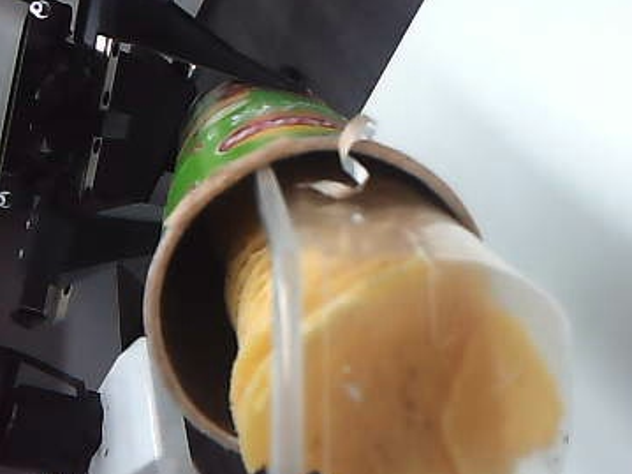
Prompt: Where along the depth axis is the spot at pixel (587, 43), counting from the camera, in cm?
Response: From where the picture was taken, the spot at pixel (587, 43) is about 42 centimeters away.

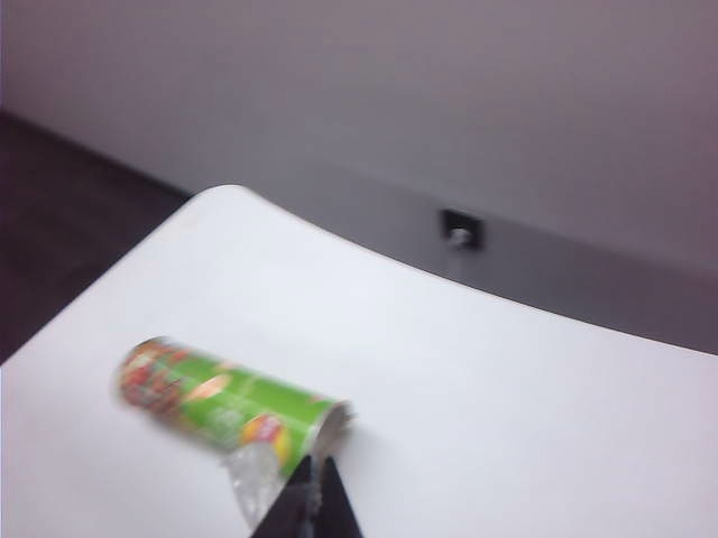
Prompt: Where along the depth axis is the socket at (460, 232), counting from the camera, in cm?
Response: From where the picture was taken, the socket at (460, 232) is about 104 centimeters away.

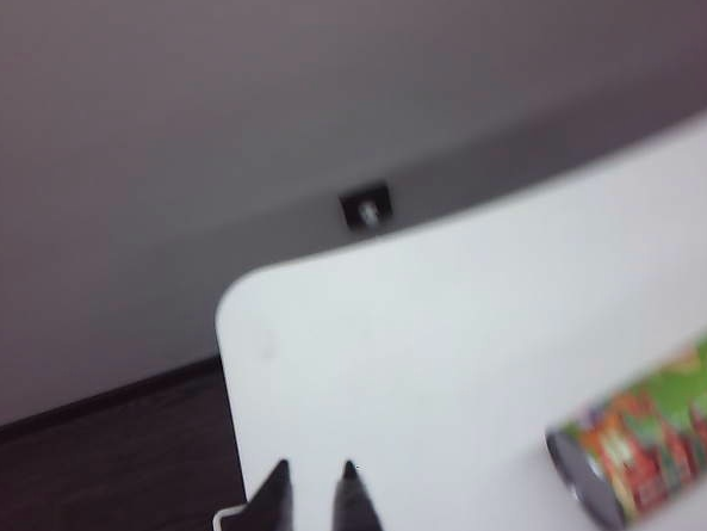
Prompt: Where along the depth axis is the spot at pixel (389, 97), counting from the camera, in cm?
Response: From where the picture was taken, the spot at pixel (389, 97) is about 82 centimeters away.

